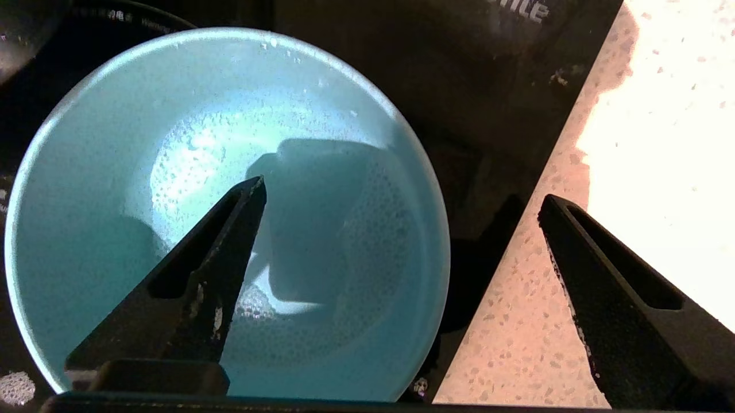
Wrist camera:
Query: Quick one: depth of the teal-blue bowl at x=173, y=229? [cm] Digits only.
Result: 13.2
